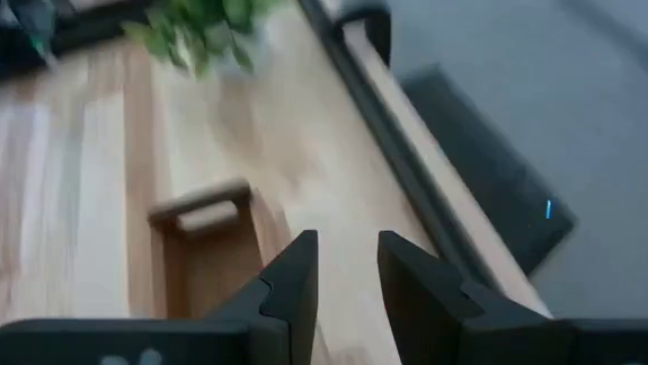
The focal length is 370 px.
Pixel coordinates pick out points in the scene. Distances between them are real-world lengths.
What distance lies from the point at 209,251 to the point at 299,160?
0.358ft

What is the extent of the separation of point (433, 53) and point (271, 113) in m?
1.431

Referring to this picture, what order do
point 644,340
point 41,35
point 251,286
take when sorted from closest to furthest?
point 644,340 < point 251,286 < point 41,35

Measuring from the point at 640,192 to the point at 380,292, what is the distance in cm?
133.3

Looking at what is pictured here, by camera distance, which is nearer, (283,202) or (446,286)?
(446,286)

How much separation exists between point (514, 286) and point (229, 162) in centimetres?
24.4

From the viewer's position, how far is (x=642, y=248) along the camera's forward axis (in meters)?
1.082

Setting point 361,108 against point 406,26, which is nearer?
point 361,108

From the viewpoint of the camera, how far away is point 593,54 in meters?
1.505

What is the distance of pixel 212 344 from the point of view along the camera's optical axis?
36 mm

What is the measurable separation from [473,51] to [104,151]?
1.592 metres

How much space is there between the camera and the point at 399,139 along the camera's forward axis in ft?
1.003

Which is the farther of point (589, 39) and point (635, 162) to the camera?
point (589, 39)

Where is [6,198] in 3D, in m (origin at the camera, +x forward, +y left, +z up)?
(0.336, 0.302, -0.016)

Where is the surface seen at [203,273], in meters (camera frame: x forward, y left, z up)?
(0.271, 0.090, -0.068)

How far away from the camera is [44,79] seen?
43.2 centimetres

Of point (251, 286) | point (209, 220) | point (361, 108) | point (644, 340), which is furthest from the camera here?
point (361, 108)

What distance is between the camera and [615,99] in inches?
54.07

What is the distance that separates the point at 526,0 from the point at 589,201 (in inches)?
42.57

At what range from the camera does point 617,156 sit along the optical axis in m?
1.248

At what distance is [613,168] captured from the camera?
4.023 feet

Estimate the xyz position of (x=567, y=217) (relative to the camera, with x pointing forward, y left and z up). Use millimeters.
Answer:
(642, -421, -62)

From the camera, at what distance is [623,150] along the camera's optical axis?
1259 millimetres
